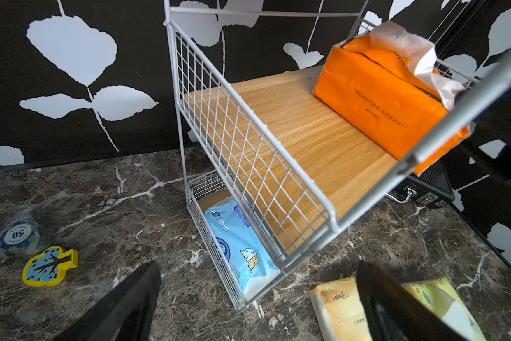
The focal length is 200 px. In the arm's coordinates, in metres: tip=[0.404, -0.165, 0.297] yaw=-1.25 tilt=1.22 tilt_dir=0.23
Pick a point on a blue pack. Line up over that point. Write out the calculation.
Blue pack: pixel (252, 263)
Where the gripper would land: (220, 326)
Error right in the image ≈ 0.035 m
Error up in the image ≈ 0.067 m
Image right, in the arm's axes = (cos(yaw), sin(yaw)) = (cos(-1.25), sin(-1.25)) = (0.315, -0.949)
Image up, in the arm's axes = (-sin(yaw), cos(yaw)) = (0.949, 0.315)
Move = error right * image right + error up * image up = 0.035 * (0.315, -0.949) + 0.067 * (0.949, 0.315) = (0.075, -0.012) m
Target = tip + move = (0.404, -0.165) + (0.075, -0.012) = (0.479, -0.177) m
Length of the move = sqrt(0.075^2 + (-0.012)^2) = 0.076 m
Lined up before moving (within 0.02 m)? 0.076 >= 0.02, so no
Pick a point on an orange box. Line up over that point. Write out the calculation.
Orange box: pixel (368, 87)
Where the gripper would land: (220, 326)
Error right in the image ≈ 0.117 m
Error up in the image ≈ 0.175 m
Image right, in the arm's axes = (cos(yaw), sin(yaw)) = (cos(-1.25), sin(-1.25)) = (0.315, -0.949)
Image up, in the arm's axes = (-sin(yaw), cos(yaw)) = (0.949, 0.315)
Move = error right * image right + error up * image up = 0.117 * (0.315, -0.949) + 0.175 * (0.949, 0.315) = (0.203, -0.056) m
Target = tip + move = (0.404, -0.165) + (0.203, -0.056) = (0.607, -0.221) m
Length of the move = sqrt(0.203^2 + (-0.056)^2) = 0.211 m
Lined up before moving (within 0.02 m)? 0.211 >= 0.02, so no
